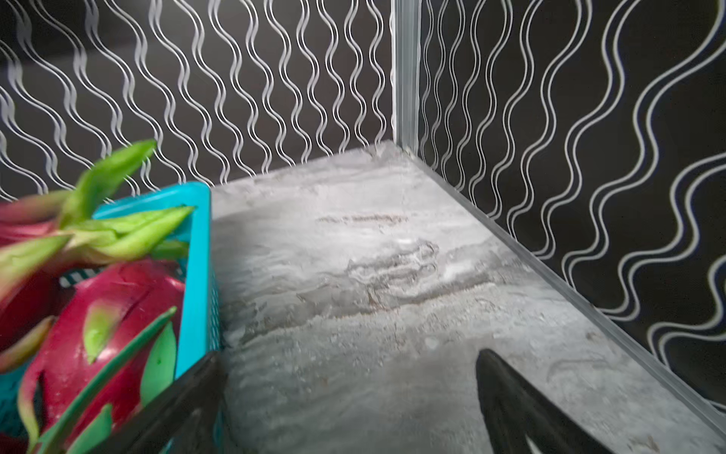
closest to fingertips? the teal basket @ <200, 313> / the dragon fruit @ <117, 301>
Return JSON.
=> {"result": "teal basket"}
